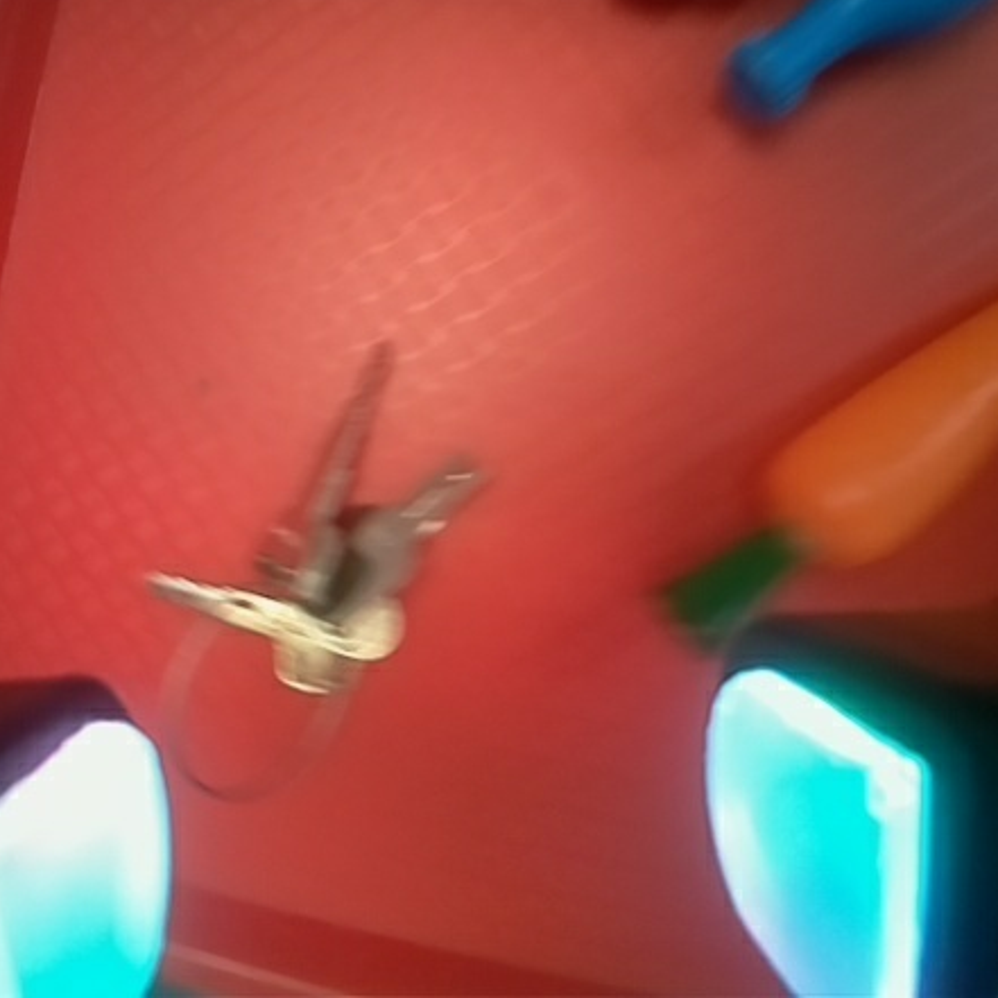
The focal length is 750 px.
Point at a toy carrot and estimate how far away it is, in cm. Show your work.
Pixel: (924, 456)
Edges: (855, 391), (944, 508)
Size in pixels = √((944 - 855)² + (508 - 391)²) = 147 px
Actual size ≈ 2.9 cm
Depth = focal length · actual size / size in pixels = 750 · 2.9 / 147 = 14.8 cm
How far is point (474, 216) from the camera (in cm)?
17.0
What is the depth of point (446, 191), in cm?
17.0
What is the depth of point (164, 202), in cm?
17.6
